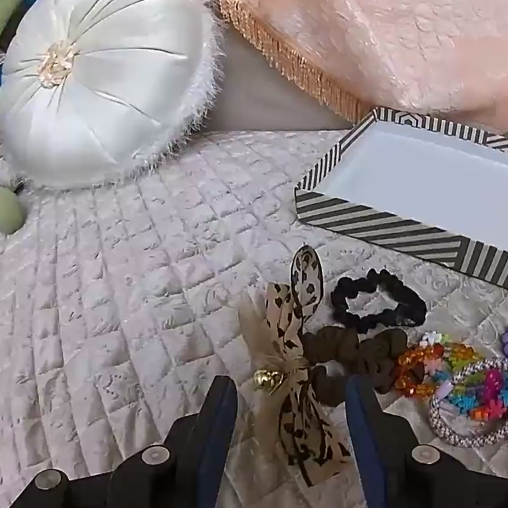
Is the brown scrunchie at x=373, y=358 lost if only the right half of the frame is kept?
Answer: no
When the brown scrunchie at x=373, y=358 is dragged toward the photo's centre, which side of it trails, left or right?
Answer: right
